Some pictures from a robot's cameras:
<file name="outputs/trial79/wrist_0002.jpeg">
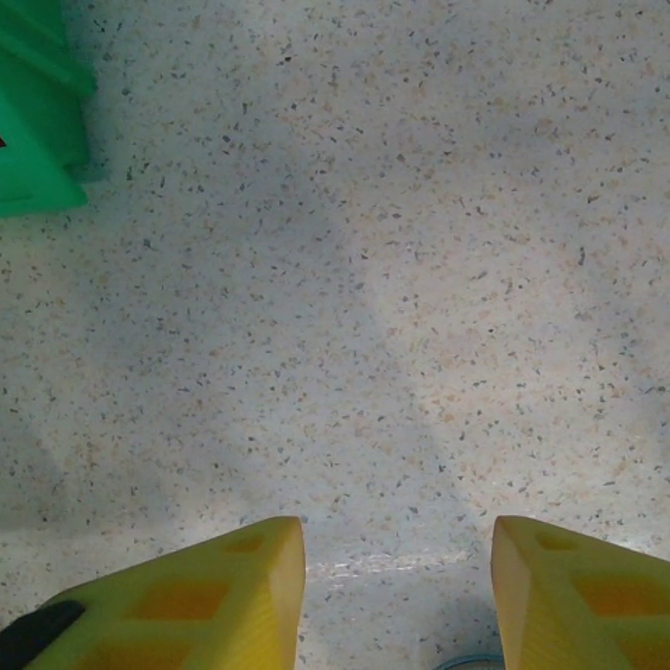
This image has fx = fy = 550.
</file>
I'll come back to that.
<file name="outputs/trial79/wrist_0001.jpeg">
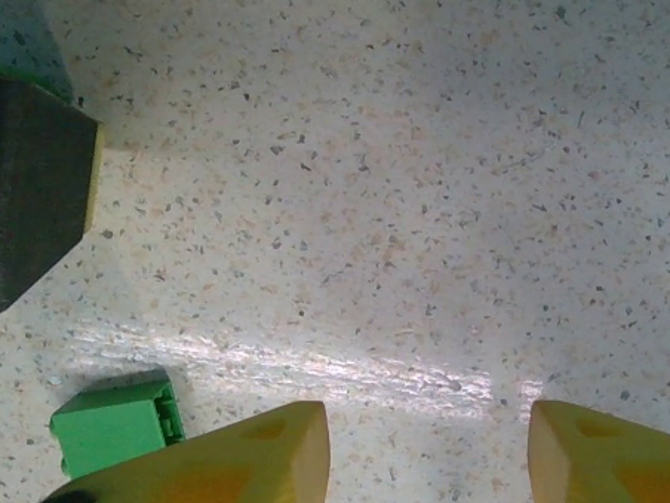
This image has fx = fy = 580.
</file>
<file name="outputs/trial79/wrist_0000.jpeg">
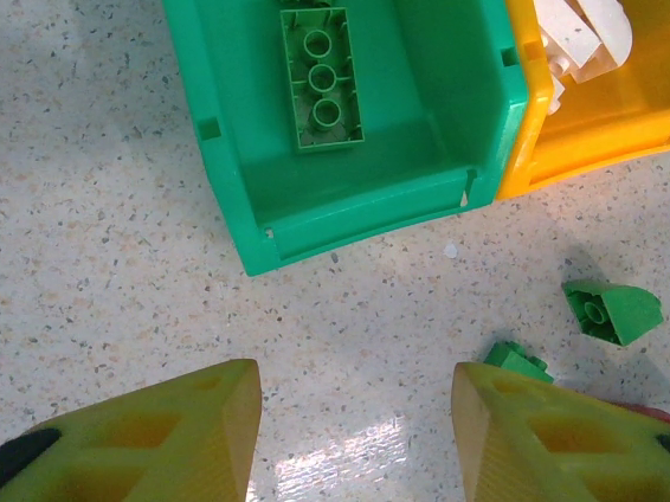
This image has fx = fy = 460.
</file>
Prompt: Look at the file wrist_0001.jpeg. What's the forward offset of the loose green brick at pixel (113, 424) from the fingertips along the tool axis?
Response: 85 millimeters ahead.

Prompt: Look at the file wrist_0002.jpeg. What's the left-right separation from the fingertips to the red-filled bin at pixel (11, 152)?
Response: Looks like 141 millimeters to the left.

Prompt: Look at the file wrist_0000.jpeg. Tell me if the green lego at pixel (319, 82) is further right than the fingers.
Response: Nope.

